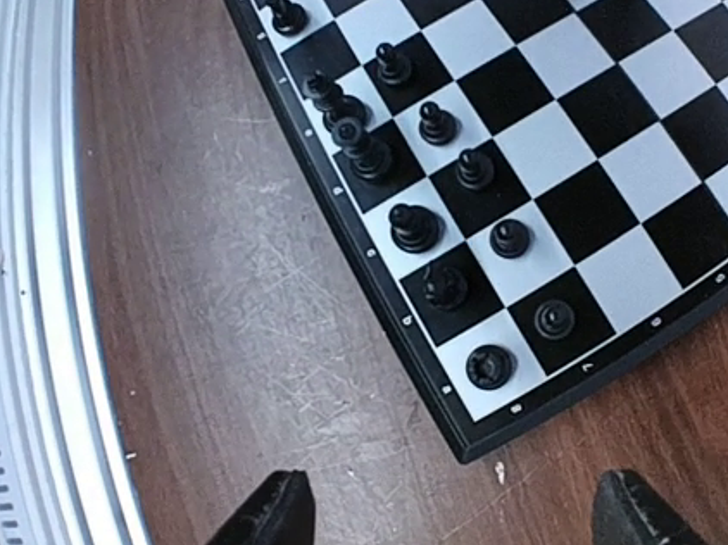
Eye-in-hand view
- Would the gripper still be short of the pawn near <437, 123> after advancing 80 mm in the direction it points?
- Yes
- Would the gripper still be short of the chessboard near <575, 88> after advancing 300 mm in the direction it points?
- No
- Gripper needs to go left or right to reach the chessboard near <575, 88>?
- For the chessboard near <575, 88>, it's right.
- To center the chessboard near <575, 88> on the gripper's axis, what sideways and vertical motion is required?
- It's 54 mm to the right and 30 mm up in the gripper's frame.
